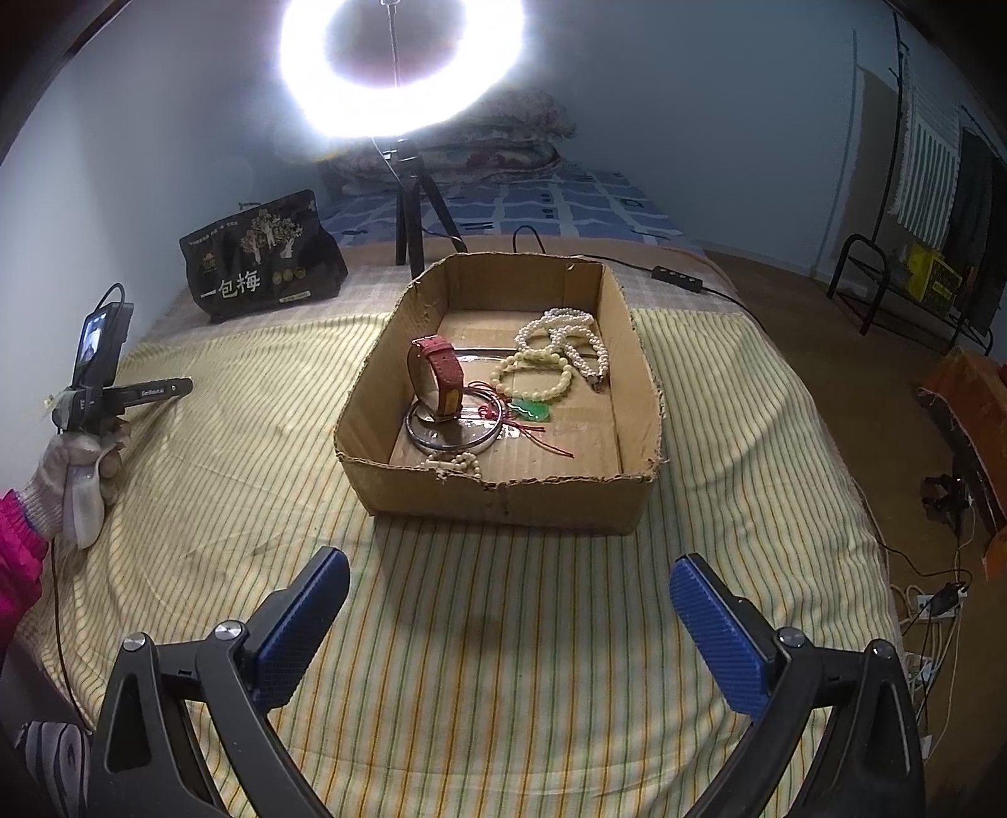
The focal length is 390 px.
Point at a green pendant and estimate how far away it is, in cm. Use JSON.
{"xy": [529, 410], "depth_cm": 27.7}
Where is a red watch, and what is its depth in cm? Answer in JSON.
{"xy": [435, 370], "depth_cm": 23.9}
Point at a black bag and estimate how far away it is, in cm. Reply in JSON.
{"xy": [267, 257], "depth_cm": 39.4}
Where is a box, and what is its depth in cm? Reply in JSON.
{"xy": [473, 299], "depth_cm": 37.9}
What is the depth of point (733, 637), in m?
0.068
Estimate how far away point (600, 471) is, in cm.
24.0
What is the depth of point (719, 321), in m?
0.367
